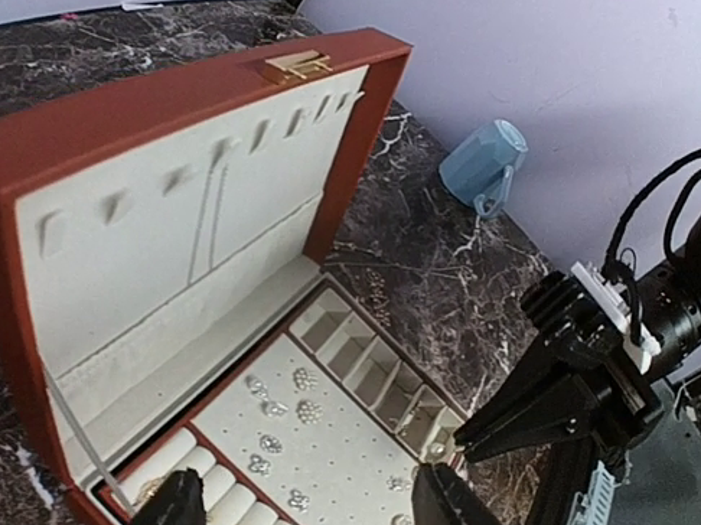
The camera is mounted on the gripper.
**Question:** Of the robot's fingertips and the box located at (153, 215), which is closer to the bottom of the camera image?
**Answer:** the robot's fingertips

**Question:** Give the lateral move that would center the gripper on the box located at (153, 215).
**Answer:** left by 56 millimeters

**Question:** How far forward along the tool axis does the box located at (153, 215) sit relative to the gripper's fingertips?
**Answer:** about 99 millimeters

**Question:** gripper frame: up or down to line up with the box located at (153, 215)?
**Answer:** up

